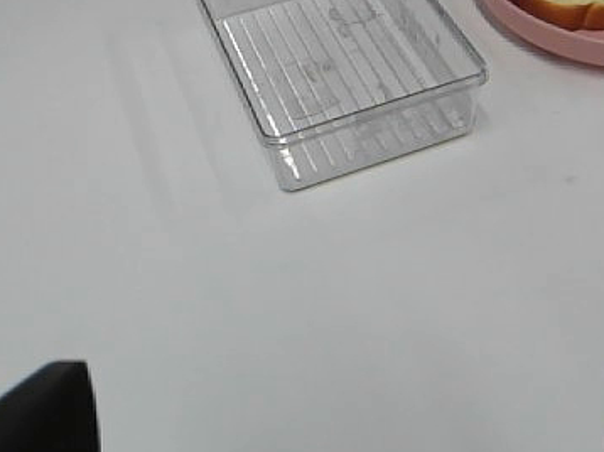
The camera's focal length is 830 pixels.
Who's farther from the camera here, the spot at (505, 149) or the spot at (407, 430)? Format: JSON Answer: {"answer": "spot at (505, 149)"}
is the camera less than 60 centimeters away from the spot at (61, 348)
Format: JSON Answer: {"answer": true}
Quick one: the spot at (242, 54) or the spot at (461, 250), which is farther out from the camera? Format: JSON Answer: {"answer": "spot at (242, 54)"}
Quick one: depth of the spot at (24, 118)? I need it in centimeters. Format: JSON Answer: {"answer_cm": 53.8}
